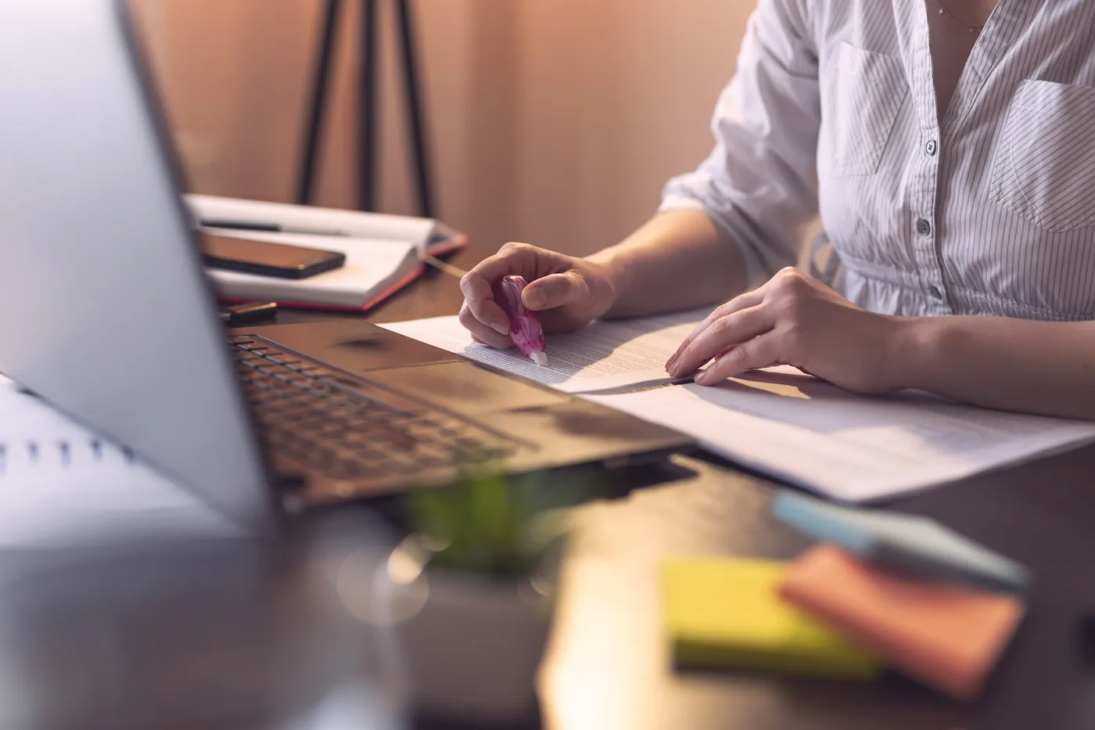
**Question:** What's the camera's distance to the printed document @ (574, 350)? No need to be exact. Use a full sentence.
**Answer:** Seen from the camera, the printed document @ (574, 350) lies at a depth of 100 cm.

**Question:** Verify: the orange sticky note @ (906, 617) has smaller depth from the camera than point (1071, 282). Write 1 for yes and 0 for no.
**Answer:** 1

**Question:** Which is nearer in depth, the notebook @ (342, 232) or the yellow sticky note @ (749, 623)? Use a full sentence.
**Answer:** Between the notebook @ (342, 232) and the yellow sticky note @ (749, 623), the one more in the foreground is the yellow sticky note.

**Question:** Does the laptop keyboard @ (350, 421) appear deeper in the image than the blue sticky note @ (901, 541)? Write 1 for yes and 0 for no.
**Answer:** 1

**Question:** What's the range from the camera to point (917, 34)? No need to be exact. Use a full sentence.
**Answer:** Relative to the camera, point (917, 34) sits at a depth of 107 cm.

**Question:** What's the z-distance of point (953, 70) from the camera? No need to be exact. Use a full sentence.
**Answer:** The z-distance from the camera to point (953, 70) is 107 cm.

